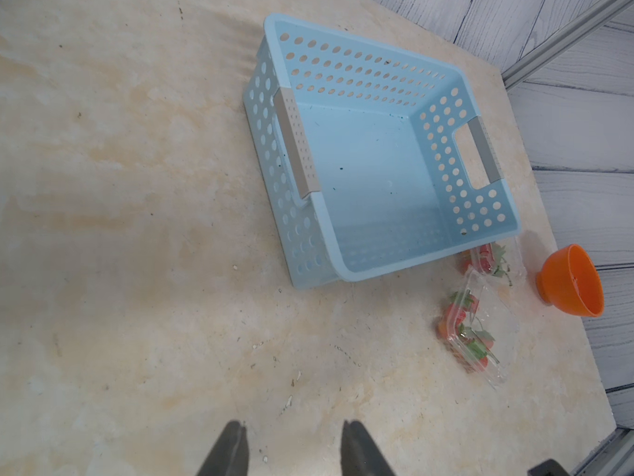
Could you work out the distance between the light blue perforated basket near (359,73) and the orange bowl near (568,279) (millimetres)? Number only.
423
Could you estimate how far the light blue perforated basket near (359,73) is from the camera (millimetres)? Number only.
353
How far back from the spot at pixel (258,403) is the orange bowl near (568,279) along the optical axis (millimetres)? Number only.
272
How far from the camera would you say the spot at pixel (505,124) is (millimetres)? Number only.
666
How far into the scene is the spot at pixel (591,405), counting from the camera (millimetres)? Number only.
564
Could you estimate how far the spot at pixel (518,358) is from the camera (millimetres)? Number only.
476
The spot at pixel (544,411) or the spot at pixel (421,440): which one is farther away from the camera?
spot at pixel (544,411)
Given 300 millimeters, is the spot at pixel (494,318) nearer the camera than that? Answer yes or no.
no
